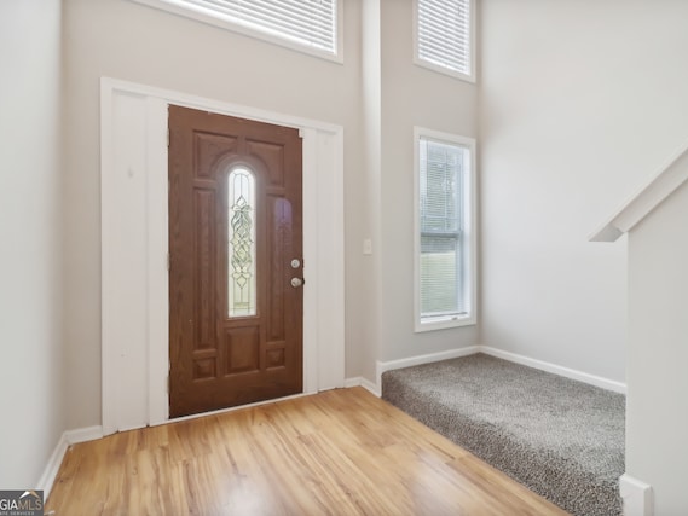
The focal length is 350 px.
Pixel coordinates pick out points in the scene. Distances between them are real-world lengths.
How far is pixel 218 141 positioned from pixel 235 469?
202cm

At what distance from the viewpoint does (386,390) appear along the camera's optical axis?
8.81ft

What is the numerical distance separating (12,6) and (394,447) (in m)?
2.67

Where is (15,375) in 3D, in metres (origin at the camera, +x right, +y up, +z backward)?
(-1.24, -0.44, -1.37)

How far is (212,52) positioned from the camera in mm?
2451

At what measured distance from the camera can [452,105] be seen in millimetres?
3154

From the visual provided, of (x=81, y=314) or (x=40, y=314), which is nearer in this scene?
(x=40, y=314)

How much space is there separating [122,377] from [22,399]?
82 cm

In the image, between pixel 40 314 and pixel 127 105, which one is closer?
pixel 40 314

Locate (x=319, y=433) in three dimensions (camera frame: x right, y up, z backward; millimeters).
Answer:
(-147, -1089, -2196)

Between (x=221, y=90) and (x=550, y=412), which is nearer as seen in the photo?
(x=550, y=412)

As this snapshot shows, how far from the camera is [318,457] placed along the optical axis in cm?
194

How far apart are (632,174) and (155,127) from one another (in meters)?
3.08

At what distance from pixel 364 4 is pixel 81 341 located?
3229mm

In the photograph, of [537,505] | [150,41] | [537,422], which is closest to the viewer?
[537,505]

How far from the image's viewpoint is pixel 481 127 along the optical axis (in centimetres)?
326

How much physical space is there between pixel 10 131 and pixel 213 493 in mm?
1728

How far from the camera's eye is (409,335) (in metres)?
2.92

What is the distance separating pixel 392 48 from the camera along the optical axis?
286 centimetres

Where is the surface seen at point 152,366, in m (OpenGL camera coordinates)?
(-1.22, -0.70, -2.29)

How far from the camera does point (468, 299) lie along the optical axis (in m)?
3.25

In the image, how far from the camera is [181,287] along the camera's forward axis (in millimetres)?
2376

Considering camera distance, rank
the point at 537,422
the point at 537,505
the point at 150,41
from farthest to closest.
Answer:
1. the point at 150,41
2. the point at 537,422
3. the point at 537,505
